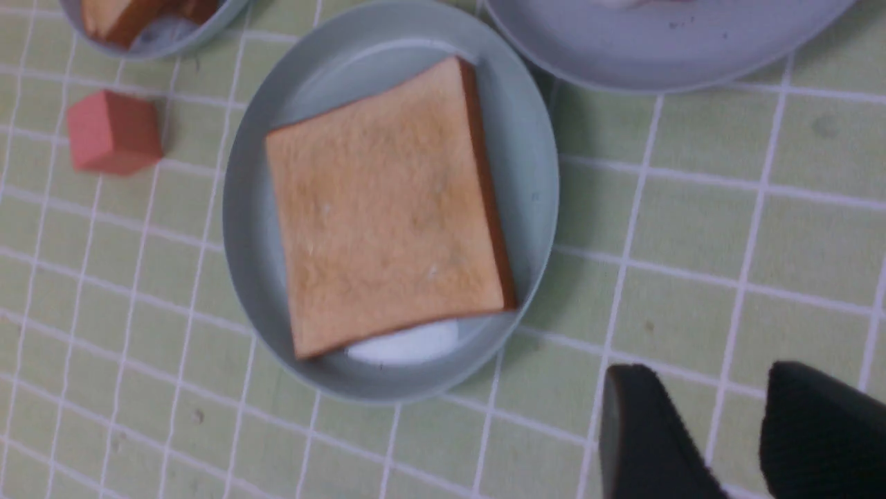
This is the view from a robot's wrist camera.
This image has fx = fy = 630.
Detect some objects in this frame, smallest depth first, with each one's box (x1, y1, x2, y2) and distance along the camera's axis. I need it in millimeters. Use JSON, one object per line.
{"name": "gray plate", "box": [487, 0, 854, 93], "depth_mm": 278}
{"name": "toasted bread slice", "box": [266, 57, 516, 358], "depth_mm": 302}
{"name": "gray plate", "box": [223, 1, 559, 403], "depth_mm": 332}
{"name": "red cube", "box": [66, 90, 163, 175], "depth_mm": 362}
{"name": "gray bowl", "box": [60, 0, 250, 60], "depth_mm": 377}

